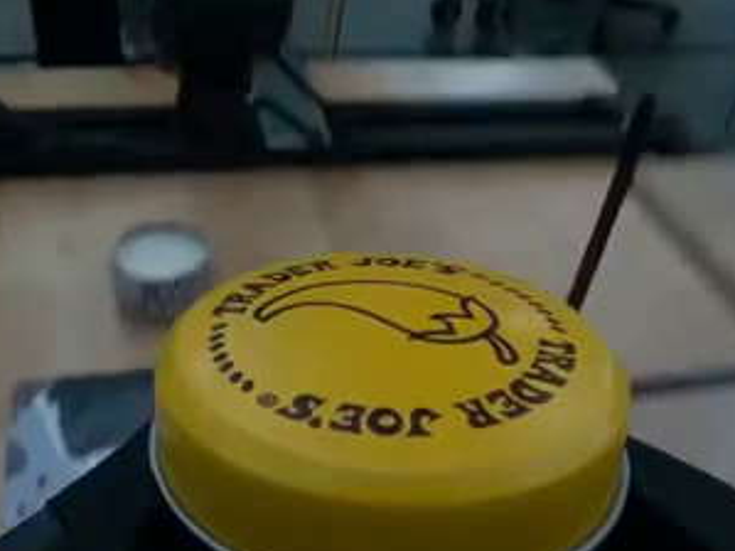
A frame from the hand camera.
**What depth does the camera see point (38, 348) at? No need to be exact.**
428 millimetres

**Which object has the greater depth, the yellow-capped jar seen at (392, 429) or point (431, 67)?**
Point (431, 67)

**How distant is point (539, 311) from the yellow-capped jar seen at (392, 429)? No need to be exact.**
27 millimetres

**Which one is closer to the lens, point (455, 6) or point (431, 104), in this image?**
Point (431, 104)

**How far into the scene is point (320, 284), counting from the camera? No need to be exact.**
92 millimetres

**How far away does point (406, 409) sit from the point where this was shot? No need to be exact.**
72 millimetres

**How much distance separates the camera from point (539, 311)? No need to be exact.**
89 millimetres

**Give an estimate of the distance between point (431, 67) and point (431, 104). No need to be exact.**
107 millimetres

